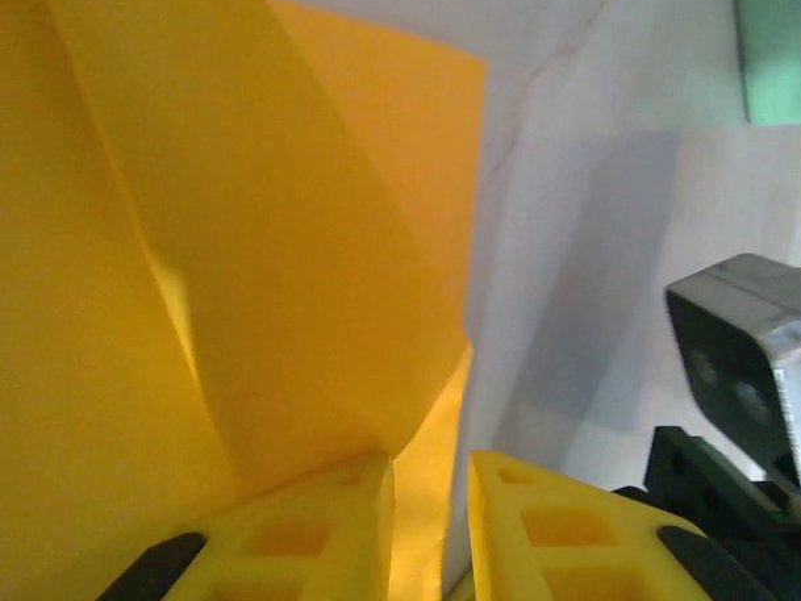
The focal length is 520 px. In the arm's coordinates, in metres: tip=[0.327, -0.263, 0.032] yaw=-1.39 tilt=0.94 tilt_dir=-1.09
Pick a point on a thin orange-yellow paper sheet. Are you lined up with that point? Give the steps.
Thin orange-yellow paper sheet: at (197, 232)
Where the gripper would land if lowered straight down: (381, 456)
Offset right in the picture ≈ -0.032 m
Offset up in the picture ≈ 0.048 m
Picture right, in the arm's axes = (cos(yaw), sin(yaw)) = (cos(-1.39), sin(-1.39)) = (0.180, -0.984)
Picture up, in the arm's axes = (-sin(yaw), cos(yaw)) = (0.984, 0.180)
Move = offset right × picture right + offset up × picture up = -0.032 × (0.180, -0.984) + 0.048 × (0.984, 0.180) = (0.041, 0.040) m
Goal = tip + move = (0.327, -0.263) + (0.041, 0.040) = (0.368, -0.223) m
Distance to move = √(0.041² + 0.040²) = 0.057 m
Lined up (within 0.02 m)? 0.057 ≥ 0.02, so no
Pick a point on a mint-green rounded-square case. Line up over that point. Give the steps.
Mint-green rounded-square case: at (797, 36)
Where the gripper would land if lowered straight down: (381, 456)
Offset right in the picture ≈ 0.289 m
Offset up in the picture ≈ 0.123 m
Picture right, in the arm's axes = (cos(yaw), sin(yaw)) = (cos(-1.39), sin(-1.39)) = (0.180, -0.984)
Picture up, in the arm's axes = (-sin(yaw), cos(yaw)) = (0.984, 0.180)
Move = offset right × picture right + offset up × picture up = 0.289 × (0.180, -0.984) + 0.123 × (0.984, 0.180) = (0.173, -0.262) m
Goal = tip + move = (0.327, -0.263) + (0.173, -0.262) = (0.500, -0.525) m
Distance to move = √(0.173² + (-0.262)²) = 0.314 m
Lined up before the move (within 0.02 m)? 0.314 ≥ 0.02, so no
